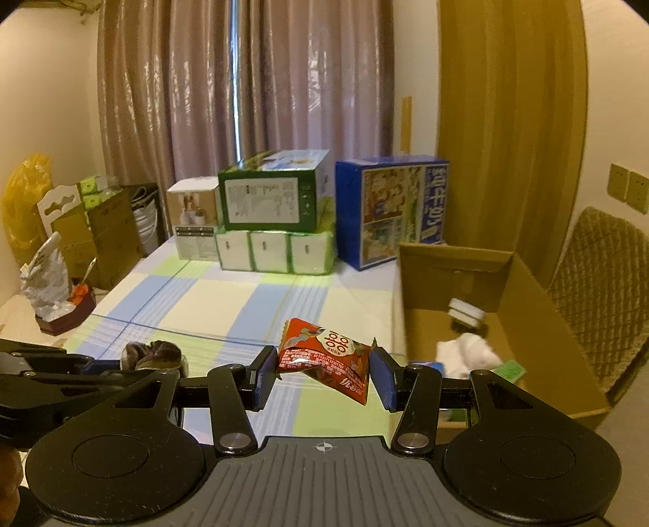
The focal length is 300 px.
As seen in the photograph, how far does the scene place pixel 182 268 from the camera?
68.5 cm

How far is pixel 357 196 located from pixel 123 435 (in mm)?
578

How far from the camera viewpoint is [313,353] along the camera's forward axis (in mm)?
140

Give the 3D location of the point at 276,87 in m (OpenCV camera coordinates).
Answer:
(-0.239, -0.987, 1.315)

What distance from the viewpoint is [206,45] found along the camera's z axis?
117.8cm

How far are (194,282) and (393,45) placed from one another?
142.8 cm

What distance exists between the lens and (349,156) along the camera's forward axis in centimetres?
152.2

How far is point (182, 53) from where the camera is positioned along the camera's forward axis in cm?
119.8

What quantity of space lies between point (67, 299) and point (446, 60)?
5.050ft

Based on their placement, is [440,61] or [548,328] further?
[440,61]

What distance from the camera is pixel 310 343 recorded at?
0.145 m

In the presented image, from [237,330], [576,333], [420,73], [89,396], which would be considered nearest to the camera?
[89,396]

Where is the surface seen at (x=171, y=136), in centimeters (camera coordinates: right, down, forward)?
(-87.6, -83.5, 145.5)

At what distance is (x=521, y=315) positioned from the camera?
40.7 centimetres

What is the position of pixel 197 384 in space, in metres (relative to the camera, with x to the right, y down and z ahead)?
(-0.040, 0.033, 0.086)

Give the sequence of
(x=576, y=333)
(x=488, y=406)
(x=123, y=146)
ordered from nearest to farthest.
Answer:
(x=488, y=406) → (x=576, y=333) → (x=123, y=146)

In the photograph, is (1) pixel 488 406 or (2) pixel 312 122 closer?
(1) pixel 488 406

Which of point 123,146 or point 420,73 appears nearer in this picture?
point 420,73

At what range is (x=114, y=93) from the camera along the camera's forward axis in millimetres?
1331

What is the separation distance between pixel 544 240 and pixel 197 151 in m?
1.716

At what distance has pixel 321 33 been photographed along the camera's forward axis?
3.765 ft

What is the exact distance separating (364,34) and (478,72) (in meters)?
0.929

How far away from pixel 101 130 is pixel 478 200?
84.83 inches
